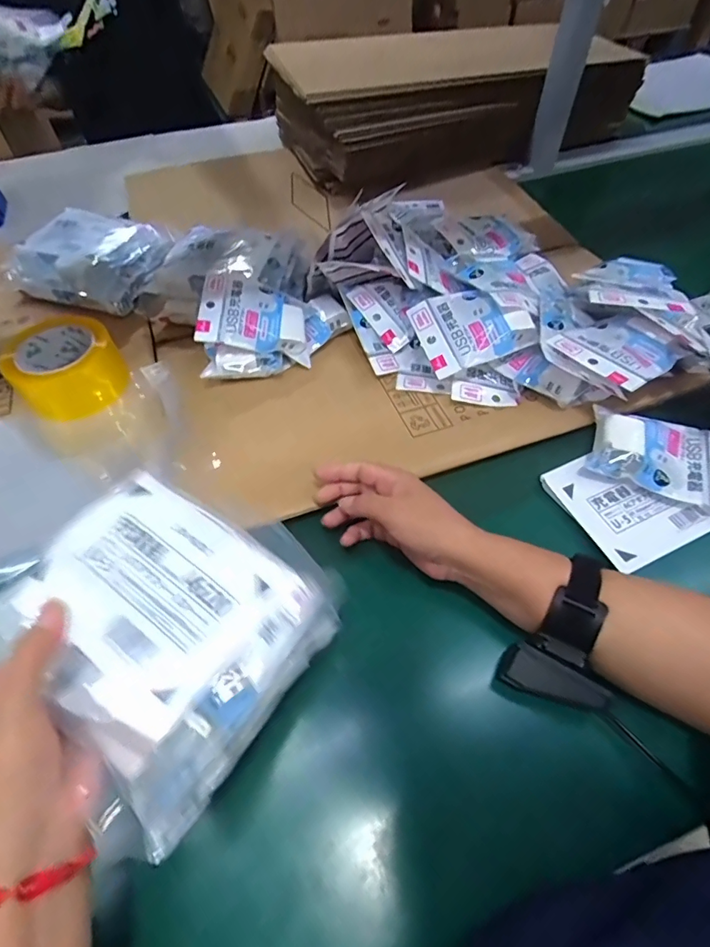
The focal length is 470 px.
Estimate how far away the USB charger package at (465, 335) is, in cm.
51.3
